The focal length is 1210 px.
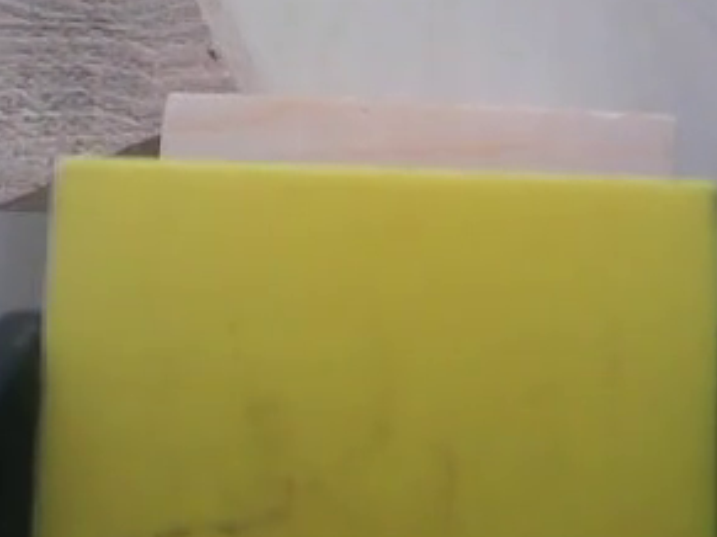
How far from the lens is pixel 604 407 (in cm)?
10.0

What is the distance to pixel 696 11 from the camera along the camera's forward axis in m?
0.26

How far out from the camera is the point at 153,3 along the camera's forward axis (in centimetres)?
21.8

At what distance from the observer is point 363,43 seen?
265 millimetres

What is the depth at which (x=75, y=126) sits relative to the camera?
0.720 feet

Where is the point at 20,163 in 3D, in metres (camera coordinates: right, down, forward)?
(-0.061, -0.019, 0.220)

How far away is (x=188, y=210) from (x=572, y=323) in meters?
0.03

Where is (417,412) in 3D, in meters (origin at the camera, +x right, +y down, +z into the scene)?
(0.005, 0.011, 0.099)

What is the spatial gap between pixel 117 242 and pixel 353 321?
0.02 meters

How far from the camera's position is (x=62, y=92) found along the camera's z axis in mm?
219

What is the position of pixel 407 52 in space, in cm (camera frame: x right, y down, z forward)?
(1.1, -4.7, 26.4)

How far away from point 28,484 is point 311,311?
0.03 meters

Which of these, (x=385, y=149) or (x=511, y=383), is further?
(x=385, y=149)

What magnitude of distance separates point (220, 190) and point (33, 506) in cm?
2.9

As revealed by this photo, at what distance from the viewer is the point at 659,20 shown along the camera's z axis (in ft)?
0.85

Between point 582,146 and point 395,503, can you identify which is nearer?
point 395,503

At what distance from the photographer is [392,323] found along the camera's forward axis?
0.327 ft

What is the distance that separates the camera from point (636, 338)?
101mm

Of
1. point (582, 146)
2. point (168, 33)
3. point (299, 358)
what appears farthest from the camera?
point (168, 33)

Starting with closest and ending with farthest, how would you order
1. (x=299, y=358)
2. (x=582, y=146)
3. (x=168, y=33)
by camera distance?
1. (x=299, y=358)
2. (x=582, y=146)
3. (x=168, y=33)

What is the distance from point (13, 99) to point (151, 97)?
0.083ft

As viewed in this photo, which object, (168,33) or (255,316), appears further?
(168,33)
